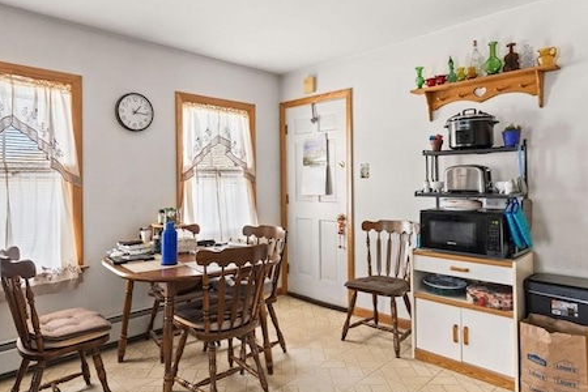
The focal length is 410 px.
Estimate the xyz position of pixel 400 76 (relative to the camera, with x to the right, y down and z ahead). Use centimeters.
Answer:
(95, -108, 367)

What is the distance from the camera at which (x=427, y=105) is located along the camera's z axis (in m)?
3.46

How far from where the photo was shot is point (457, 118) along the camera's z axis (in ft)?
9.75

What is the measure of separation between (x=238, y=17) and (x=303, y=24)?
53cm

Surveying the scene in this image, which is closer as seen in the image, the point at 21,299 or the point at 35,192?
the point at 21,299

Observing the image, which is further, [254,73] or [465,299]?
[254,73]

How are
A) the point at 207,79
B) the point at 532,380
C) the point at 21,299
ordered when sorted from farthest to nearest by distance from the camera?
the point at 207,79 → the point at 532,380 → the point at 21,299

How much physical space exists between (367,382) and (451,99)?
2239 mm

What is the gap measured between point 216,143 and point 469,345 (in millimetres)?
2729

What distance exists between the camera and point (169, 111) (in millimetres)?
3616

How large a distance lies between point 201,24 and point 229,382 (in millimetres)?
2619

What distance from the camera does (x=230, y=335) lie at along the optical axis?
2366mm

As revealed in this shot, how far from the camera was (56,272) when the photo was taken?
2.90 meters

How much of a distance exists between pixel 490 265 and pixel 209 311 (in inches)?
71.7

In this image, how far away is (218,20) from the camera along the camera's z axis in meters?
3.02

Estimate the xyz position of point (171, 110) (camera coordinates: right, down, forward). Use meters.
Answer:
(-1.13, -0.79, 3.64)

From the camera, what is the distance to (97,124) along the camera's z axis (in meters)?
3.13

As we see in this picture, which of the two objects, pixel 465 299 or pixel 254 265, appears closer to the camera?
pixel 254 265

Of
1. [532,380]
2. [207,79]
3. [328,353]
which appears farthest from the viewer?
[207,79]

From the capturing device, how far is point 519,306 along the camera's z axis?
269 cm

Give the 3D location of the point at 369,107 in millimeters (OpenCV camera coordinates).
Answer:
(708, -846, 3885)

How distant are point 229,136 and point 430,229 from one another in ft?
7.10

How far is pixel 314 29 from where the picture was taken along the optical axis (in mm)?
3277
